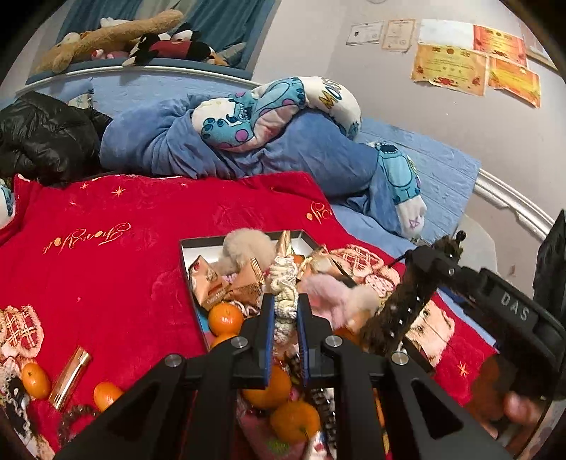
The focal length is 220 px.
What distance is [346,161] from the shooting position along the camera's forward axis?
1.926ft

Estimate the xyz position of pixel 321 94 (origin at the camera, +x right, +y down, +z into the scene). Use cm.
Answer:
(11.2, -44.4, 53.0)

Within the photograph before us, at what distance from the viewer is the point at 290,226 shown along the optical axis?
45.8cm

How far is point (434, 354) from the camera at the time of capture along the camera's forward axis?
235 mm

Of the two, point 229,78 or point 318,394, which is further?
point 229,78

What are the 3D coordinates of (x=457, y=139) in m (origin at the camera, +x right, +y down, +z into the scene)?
(0.662, -0.398, 0.557)

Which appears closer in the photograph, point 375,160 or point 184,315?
point 184,315

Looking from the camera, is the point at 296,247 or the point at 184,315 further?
the point at 296,247

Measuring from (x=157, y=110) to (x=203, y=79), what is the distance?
0.56 metres

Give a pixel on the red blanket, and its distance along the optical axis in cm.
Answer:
[124, 265], 24.9 cm

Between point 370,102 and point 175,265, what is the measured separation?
1.12m

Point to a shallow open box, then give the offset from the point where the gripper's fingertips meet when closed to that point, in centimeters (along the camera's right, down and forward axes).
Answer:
[194,244], offset (-12.7, -3.3, 15.9)

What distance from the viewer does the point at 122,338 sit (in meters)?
0.17

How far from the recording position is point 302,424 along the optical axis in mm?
122

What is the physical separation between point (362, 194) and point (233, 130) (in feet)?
1.55

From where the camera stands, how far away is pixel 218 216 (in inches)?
16.80

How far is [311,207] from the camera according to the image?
537 mm

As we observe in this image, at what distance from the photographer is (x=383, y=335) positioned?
14.1cm

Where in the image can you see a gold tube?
[71, 377]

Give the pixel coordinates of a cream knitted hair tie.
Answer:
[285, 283]

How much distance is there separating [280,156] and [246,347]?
1.947ft
